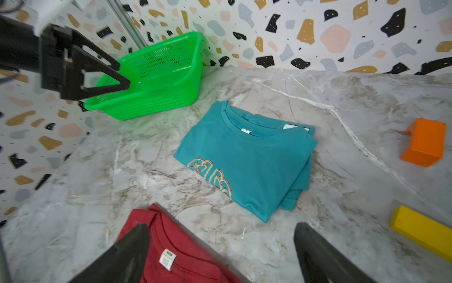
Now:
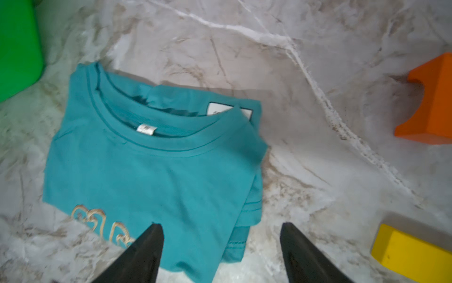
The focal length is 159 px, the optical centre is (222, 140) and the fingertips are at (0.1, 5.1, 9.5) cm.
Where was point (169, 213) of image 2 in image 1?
[251, 171]
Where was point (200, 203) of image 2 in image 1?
[271, 169]
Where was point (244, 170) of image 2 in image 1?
[301, 155]
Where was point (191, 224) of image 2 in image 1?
[263, 180]
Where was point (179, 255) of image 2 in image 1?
[250, 197]
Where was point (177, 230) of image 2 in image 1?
[253, 182]
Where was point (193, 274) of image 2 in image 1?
[258, 209]
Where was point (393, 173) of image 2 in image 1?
[401, 179]
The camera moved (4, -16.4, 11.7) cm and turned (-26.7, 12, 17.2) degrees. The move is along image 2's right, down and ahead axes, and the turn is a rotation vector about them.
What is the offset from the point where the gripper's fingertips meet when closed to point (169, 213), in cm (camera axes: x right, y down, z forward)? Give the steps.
In image 1: (251, 171)
Lens distortion: small
Without the rotation = (251, 171) rotated by (26.7, -12, -17.2) degrees = (214, 91)
Parallax in y = 91 - 213 = -122 px
Pixels from centre = 91 - 140 = -49 px
Depth = (focal length * move down - pixels from centre * move ahead) / parallax = (159 * (-16.4) - (-49) * 11.7) / (-122) = (-2607.6 - (-573.3)) / (-122) = -2034.3 / (-122) = 16.7 cm
Right of the camera: about -5.6 cm
Down from the camera: about 7.1 cm
Offset = (right, down, depth) - fingertips = (-5.6, 7.1, 16.7) - (0.1, 5.1, 9.5) = (-5.7, 2.0, 7.2) cm
If I closed now, would that point be between the fingertips? no
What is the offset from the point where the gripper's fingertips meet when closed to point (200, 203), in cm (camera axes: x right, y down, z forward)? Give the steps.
In image 1: (271, 169)
Lens distortion: small
Without the rotation = (271, 169) rotated by (26.7, -12, -17.2) degrees = (232, 83)
Parallax in y = 83 - 203 = -120 px
Pixels from centre = 83 - 140 = -57 px
Depth = (focal length * move down - pixels from centre * move ahead) / parallax = (159 * (-16.4) - (-57) * 11.7) / (-120) = (-2607.6 - (-666.9)) / (-120) = -1940.7 / (-120) = 16.2 cm
Right of the camera: about -2.3 cm
Down from the camera: about 6.0 cm
Offset = (right, down, depth) - fingertips = (-2.3, 6.0, 16.2) - (0.1, 5.1, 9.5) = (-2.4, 0.9, 6.7) cm
If I closed now, would that point be between the fingertips? no
